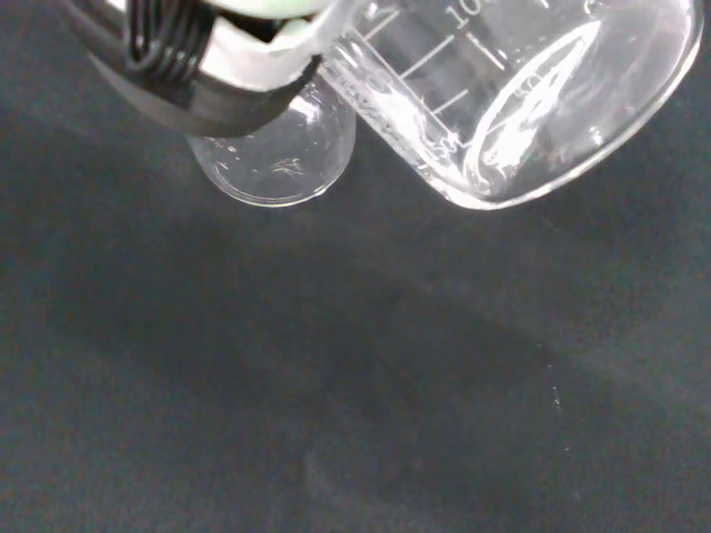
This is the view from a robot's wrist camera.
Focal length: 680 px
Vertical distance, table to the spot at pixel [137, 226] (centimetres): 0.0
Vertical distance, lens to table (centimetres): 23.7
